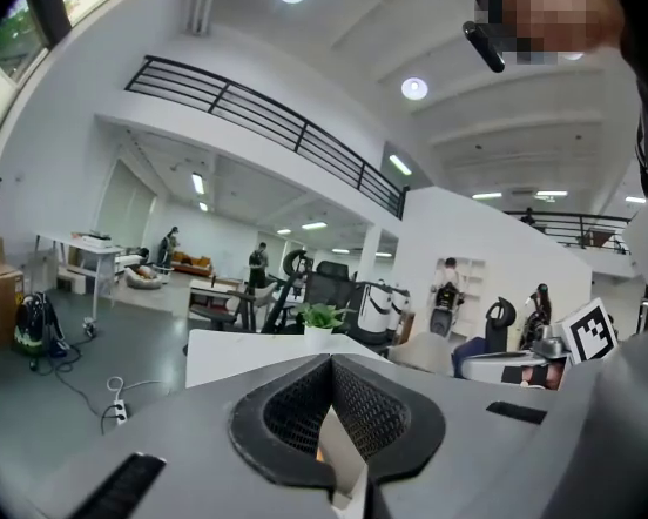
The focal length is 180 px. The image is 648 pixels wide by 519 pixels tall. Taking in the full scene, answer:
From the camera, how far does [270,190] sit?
12.317 ft

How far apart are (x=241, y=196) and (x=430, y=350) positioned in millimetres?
4870

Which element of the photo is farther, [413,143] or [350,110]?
[413,143]

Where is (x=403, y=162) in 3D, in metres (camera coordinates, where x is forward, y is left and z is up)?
(4.757, -2.359, 2.937)

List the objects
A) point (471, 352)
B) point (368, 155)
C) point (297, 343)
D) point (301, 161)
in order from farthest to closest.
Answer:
point (368, 155)
point (301, 161)
point (471, 352)
point (297, 343)

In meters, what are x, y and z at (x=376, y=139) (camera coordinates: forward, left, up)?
(3.958, -1.302, 3.060)

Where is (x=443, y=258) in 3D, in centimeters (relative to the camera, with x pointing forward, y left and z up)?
(321.5, -241.2, 3.2)

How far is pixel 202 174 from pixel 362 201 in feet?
11.589

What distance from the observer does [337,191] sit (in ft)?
10.385

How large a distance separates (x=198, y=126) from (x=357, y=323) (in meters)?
3.856

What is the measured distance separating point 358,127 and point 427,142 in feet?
9.999

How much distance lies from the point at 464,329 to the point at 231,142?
4722mm

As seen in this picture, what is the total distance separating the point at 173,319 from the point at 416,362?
2993 mm

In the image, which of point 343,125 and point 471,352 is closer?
point 471,352

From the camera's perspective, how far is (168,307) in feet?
7.917

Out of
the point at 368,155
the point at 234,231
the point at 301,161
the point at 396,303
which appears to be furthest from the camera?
the point at 234,231

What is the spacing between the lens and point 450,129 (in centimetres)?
402.1

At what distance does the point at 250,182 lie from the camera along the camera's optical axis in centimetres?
350.3

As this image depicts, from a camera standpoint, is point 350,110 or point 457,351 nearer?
point 457,351

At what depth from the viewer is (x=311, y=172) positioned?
2.832 meters

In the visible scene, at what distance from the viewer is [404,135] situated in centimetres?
415.4

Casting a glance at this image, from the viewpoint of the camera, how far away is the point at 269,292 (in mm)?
1964

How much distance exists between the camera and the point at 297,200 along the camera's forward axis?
3.777 meters
